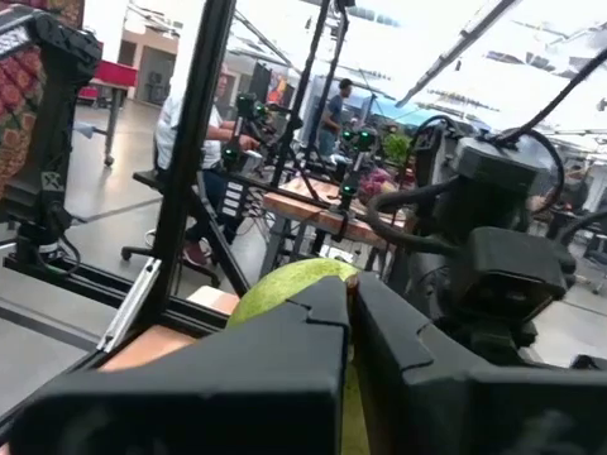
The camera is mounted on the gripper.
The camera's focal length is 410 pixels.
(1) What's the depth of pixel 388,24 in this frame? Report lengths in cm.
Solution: About 455.4 cm from the camera.
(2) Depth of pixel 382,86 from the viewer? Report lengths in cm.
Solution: About 474.6 cm from the camera.
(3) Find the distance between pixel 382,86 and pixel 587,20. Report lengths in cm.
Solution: That's roughly 214.4 cm.
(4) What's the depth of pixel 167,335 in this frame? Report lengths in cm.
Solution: The depth is 64.2 cm.
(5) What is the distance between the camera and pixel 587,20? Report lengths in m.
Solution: 4.115 m, roughly.
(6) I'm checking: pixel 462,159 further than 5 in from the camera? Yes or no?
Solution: yes
